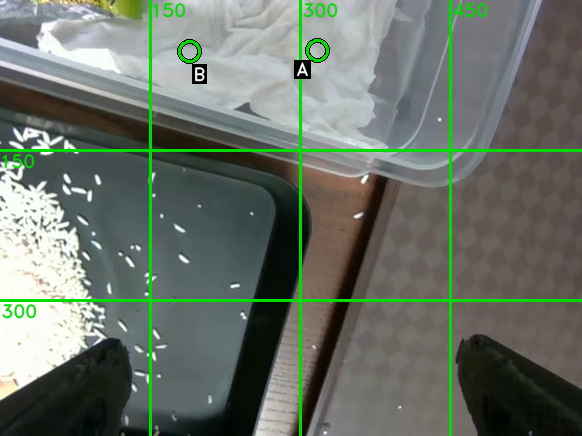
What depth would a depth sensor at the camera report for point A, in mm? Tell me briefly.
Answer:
198 mm, roughly.
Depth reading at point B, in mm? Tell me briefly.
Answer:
Its depth is about 183 mm.
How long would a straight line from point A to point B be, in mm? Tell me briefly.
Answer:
It's about 63 mm.
